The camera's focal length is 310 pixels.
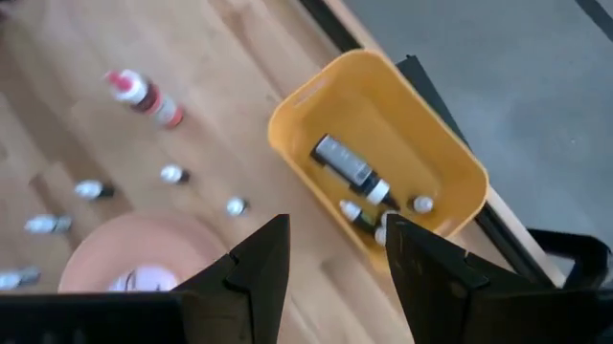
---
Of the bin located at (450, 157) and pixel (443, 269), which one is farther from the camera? The bin located at (450, 157).
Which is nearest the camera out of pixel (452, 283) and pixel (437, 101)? Pixel (452, 283).
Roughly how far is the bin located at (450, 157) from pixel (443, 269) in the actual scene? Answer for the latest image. 29.2 centimeters.
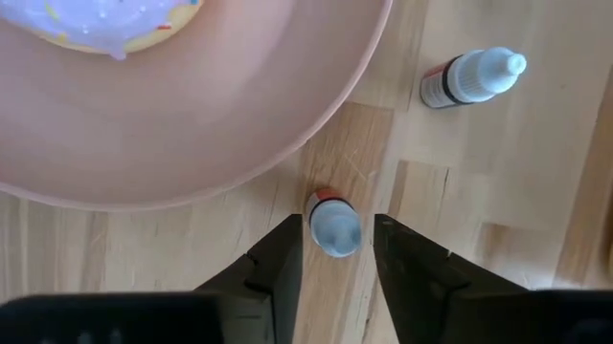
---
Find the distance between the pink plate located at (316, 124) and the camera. 10.7 centimeters.
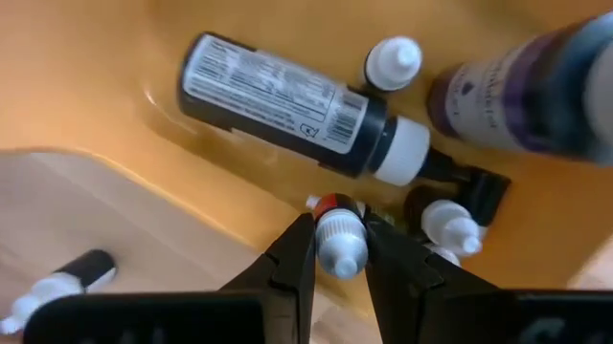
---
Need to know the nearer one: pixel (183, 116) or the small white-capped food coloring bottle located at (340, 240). The small white-capped food coloring bottle located at (340, 240).
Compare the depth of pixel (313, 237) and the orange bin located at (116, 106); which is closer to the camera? Pixel (313, 237).
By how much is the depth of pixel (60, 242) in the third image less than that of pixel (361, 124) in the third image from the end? 22.7 centimeters.
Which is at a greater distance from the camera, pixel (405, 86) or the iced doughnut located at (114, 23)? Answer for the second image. Pixel (405, 86).
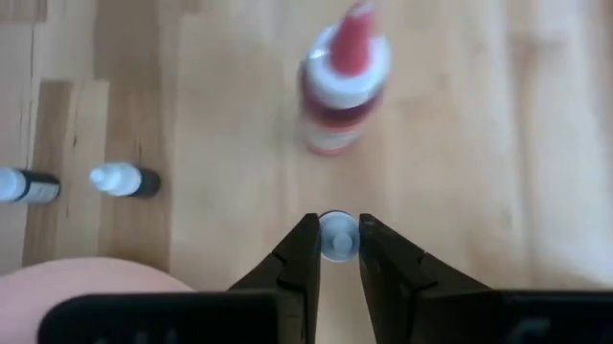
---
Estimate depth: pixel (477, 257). 19.1 centimeters.
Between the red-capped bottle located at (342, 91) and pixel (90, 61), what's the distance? 18.7 centimeters.
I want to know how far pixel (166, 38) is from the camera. 20.5 centimeters.
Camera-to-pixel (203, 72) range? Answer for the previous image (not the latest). 10.7 centimeters.
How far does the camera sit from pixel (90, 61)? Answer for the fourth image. 20.1 centimeters.
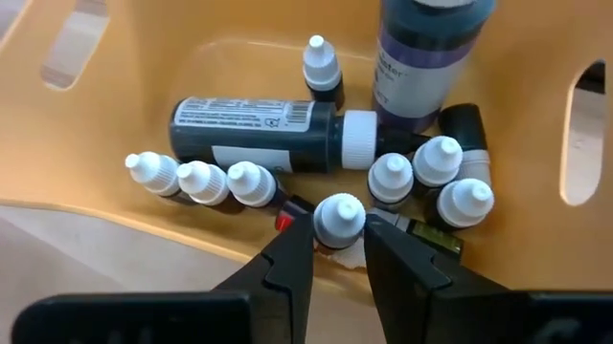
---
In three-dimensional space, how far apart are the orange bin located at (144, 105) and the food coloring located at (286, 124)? 9.4 centimeters.
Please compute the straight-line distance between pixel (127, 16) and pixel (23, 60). 5.2 centimeters.
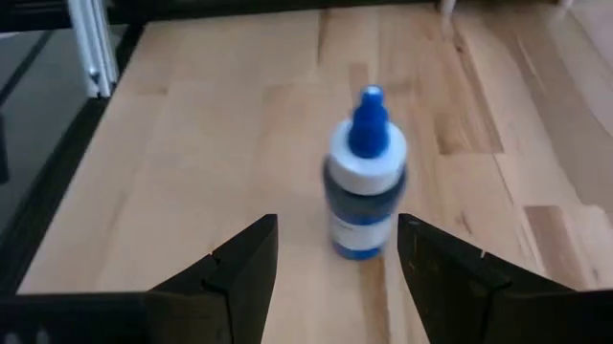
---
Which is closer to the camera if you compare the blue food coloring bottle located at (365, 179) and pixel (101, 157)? The blue food coloring bottle located at (365, 179).
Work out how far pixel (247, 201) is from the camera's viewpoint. 20.9 centimeters.
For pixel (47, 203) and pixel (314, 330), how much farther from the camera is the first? 5.8 centimeters.
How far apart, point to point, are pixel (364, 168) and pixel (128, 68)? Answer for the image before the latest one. 13.1 centimeters.
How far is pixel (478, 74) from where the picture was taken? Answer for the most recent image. 25.0 centimeters.
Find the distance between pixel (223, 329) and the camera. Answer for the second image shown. 3.6 centimeters.
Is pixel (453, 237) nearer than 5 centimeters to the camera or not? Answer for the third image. No.
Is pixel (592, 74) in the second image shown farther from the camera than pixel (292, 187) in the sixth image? No.
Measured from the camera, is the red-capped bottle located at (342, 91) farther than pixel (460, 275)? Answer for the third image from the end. Yes.
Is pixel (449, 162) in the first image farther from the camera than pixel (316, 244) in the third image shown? Yes.
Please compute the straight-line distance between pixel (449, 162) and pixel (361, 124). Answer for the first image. 11.1 centimeters.
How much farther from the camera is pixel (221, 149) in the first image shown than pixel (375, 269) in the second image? 24.2 centimeters.
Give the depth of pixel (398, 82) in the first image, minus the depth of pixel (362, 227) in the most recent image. 18.5 centimeters.
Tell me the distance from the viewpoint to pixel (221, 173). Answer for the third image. 14.3 centimeters.
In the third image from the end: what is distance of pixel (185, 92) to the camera 20.0 centimeters.
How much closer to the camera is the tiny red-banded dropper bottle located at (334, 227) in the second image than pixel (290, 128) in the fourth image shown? 9.8 centimeters.
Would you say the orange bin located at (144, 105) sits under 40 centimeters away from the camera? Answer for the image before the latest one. Yes.
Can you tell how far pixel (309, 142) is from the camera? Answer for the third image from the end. 18.6 centimeters.
